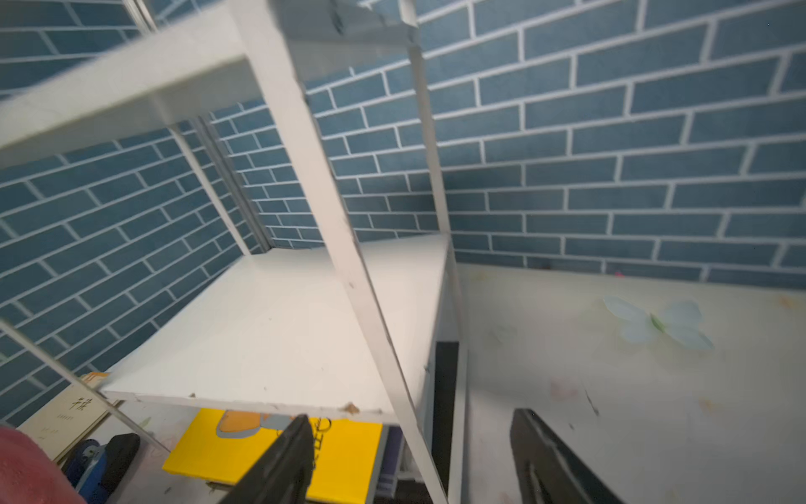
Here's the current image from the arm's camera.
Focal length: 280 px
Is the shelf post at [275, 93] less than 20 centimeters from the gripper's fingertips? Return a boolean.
true
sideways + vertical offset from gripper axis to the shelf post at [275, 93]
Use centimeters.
You'd move 3.9 centimeters left and 9.2 centimeters up.
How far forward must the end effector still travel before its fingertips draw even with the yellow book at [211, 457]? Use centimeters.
Looks like 9.0 centimeters.
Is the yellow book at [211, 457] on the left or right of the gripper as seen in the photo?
Left!
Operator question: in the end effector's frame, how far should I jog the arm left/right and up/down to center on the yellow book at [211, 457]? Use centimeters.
Move 17.8 centimeters left and 17.4 centimeters down.
